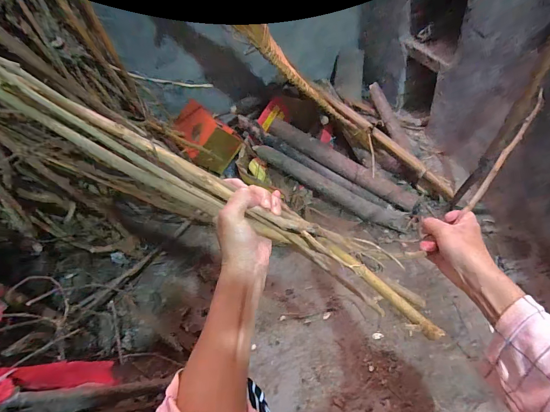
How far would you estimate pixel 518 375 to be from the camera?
30.6cm

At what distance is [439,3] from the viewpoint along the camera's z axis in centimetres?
93.8

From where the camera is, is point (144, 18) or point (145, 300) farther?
point (144, 18)

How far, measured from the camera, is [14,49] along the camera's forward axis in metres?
0.605

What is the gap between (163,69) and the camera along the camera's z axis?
1211mm

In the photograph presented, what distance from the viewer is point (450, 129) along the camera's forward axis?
1.040 metres

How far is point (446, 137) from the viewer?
1068 millimetres

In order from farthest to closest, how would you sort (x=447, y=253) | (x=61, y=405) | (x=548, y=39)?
(x=548, y=39) > (x=61, y=405) > (x=447, y=253)

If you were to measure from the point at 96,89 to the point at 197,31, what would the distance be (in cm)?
56.0

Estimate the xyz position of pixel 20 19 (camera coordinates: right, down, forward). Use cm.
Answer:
(-45.2, -33.4, 60.0)

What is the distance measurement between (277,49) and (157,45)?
471 mm

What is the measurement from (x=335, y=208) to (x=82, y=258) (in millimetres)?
847

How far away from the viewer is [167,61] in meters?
1.207

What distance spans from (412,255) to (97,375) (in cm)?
59.9

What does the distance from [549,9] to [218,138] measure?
0.975 m

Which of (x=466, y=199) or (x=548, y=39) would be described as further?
(x=466, y=199)

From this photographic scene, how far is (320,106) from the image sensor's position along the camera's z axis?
3.537 ft

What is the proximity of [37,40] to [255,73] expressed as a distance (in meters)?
0.829

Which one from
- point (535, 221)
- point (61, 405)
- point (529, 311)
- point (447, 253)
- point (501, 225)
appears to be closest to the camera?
point (529, 311)

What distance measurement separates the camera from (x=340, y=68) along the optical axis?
4.435ft

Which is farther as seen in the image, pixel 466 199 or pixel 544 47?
pixel 466 199

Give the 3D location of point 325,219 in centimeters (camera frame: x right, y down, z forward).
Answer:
(18.6, 4.7, 110.2)

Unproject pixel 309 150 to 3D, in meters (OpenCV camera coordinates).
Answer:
(0.130, -0.205, 1.137)
